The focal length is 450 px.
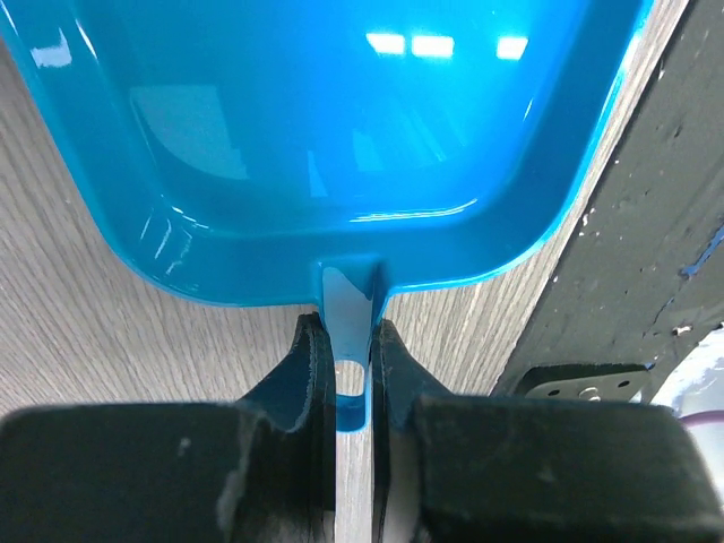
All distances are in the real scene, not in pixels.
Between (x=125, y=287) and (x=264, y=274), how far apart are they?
0.051 metres

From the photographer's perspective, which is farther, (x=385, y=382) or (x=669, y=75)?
(x=669, y=75)

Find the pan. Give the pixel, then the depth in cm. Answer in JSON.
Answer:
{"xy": [339, 148], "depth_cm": 11.6}

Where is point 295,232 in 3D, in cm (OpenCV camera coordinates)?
(-2.0, -1.2, 12.9)

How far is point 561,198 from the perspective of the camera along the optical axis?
4.34 inches

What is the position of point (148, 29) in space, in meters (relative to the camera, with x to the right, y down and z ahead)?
(-0.045, -0.051, 0.092)

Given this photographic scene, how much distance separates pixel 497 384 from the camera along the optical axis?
22.3 cm

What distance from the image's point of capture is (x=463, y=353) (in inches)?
7.79

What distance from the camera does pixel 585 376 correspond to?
21.6cm

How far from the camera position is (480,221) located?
0.129 m

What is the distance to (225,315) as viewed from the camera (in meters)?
0.155

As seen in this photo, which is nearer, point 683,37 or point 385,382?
point 385,382

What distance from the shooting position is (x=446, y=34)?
101mm

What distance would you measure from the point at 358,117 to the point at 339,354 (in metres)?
0.067

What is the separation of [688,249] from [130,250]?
0.194 metres

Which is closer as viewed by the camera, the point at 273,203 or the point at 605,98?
the point at 605,98

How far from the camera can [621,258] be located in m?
0.169

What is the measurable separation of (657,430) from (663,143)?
13.4 centimetres
